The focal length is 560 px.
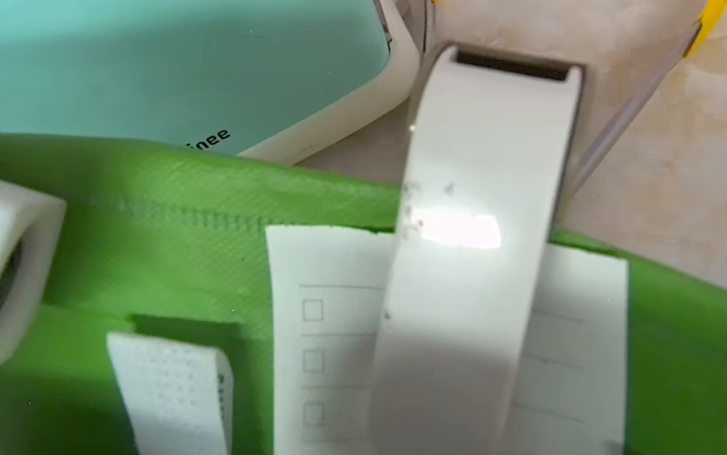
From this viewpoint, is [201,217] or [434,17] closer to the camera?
[201,217]

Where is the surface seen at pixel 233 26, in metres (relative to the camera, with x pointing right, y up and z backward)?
(-0.062, 0.091, -0.263)

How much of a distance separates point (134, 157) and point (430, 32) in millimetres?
290

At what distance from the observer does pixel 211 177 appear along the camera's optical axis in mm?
130

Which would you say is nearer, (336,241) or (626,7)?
(336,241)

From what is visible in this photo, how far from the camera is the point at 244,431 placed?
0.479 feet

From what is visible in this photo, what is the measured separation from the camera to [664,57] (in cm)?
34.1

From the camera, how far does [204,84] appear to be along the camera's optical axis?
28.5 centimetres

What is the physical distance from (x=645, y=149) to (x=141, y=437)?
305mm

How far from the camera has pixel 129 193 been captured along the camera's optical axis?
0.133 m

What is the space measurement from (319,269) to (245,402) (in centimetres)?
4.0

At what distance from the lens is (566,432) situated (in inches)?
4.27

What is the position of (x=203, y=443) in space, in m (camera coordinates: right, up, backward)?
(-0.040, -0.050, -0.146)

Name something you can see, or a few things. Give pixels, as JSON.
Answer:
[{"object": "white receipt", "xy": [334, 389]}, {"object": "white stapler", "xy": [472, 260]}]

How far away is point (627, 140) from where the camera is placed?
334 millimetres

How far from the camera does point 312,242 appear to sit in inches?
5.01

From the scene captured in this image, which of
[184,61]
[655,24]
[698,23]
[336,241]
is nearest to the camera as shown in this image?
[336,241]
